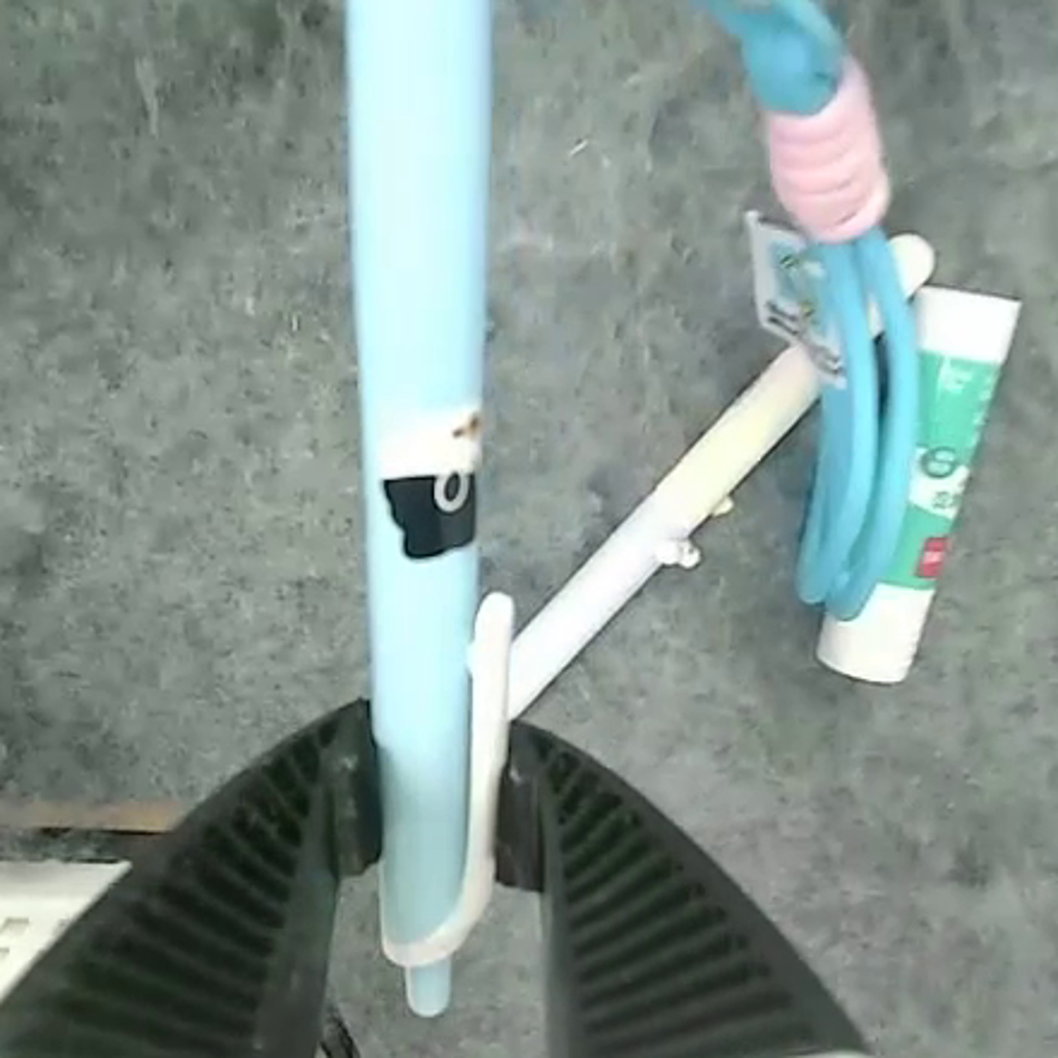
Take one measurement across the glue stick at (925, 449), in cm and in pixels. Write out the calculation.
Real size ≈ 8.2 cm
Endpoints: (861, 680), (970, 294)
Apparent size = √((970 − 861)² + (680 − 294)²) = 401 px
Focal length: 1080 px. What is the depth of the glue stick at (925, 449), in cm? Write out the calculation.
Distance = focal length × real size ÷ apparent size = 1080 × 8.2 ÷ 401 = 22.1 cm
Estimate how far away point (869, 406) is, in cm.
19.8
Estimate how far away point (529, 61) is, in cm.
20.8
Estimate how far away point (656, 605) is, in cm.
24.2
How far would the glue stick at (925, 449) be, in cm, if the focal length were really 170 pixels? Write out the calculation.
Distance = focal length × real size ÷ apparent size = 170 × 8.2 ÷ 401 = 3.5 cm
